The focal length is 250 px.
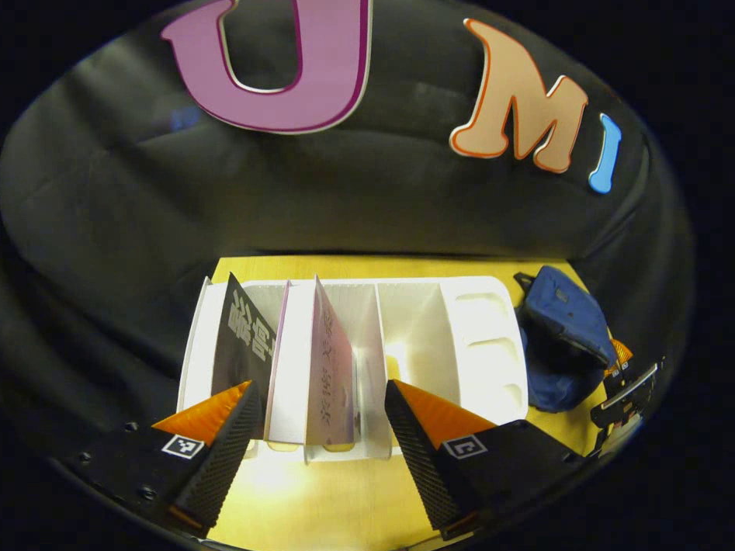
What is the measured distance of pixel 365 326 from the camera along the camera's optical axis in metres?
0.350

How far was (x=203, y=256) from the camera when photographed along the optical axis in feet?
1.488

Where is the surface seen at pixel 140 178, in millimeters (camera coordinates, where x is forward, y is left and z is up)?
(238, 344, 184)

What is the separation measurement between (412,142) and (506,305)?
0.273 m

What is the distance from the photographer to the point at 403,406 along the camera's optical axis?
0.111 metres

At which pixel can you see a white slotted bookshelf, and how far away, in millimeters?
(480, 338), 263 millimeters

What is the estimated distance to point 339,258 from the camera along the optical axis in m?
0.558

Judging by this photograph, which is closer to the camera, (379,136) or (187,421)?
(187,421)

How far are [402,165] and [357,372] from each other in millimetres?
367

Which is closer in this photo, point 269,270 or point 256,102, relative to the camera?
point 256,102

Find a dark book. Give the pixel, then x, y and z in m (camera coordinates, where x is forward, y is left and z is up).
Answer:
(239, 338), at (0.188, 0.110, -0.063)

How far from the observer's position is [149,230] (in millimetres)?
308

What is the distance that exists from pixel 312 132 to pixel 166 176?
0.238m

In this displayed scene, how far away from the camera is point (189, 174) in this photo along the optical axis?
10.75 inches

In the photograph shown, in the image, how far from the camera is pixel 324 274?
520 millimetres

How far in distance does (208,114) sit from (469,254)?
630 millimetres

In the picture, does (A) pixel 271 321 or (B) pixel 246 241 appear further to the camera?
(B) pixel 246 241

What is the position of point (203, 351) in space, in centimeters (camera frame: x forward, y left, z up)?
(15.0, 12.2, -6.6)

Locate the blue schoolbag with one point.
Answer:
(563, 338)

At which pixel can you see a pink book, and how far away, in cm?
(330, 363), 21.8 cm

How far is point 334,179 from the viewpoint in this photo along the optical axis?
0.343 m
